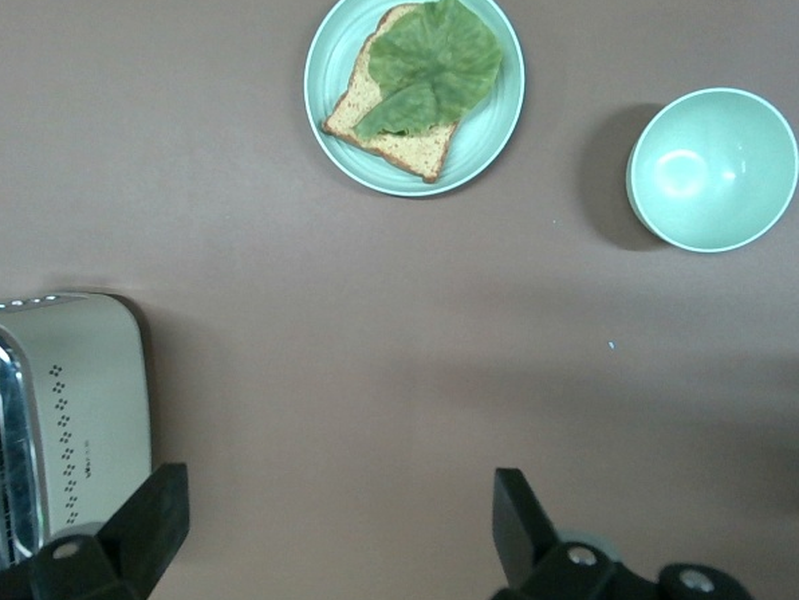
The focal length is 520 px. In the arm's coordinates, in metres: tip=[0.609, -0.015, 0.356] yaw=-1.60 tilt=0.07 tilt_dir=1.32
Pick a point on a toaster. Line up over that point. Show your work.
Toaster: pixel (46, 407)
Going straight down, the gripper lands at: (388, 336)
Error right in the picture ≈ -0.245 m
Error up in the picture ≈ -0.028 m
Picture right, in the arm's axes = (cos(yaw), sin(yaw)) = (cos(-1.60), sin(-1.60)) = (-0.029, -1.000)
Picture up, in the arm's axes = (-sin(yaw), cos(yaw)) = (1.000, -0.029)
Move = error right × picture right + error up × picture up = -0.245 × (-0.029, -1.000) + (-0.028) × (1.000, -0.029) = (-0.021, 0.246) m
Target = tip + move = (0.609, -0.015) + (-0.021, 0.246) = (0.588, 0.231) m
Distance to move = √((-0.021)² + 0.246²) = 0.247 m
Lined up before the move (within 0.02 m)? 0.247 ≥ 0.02, so no
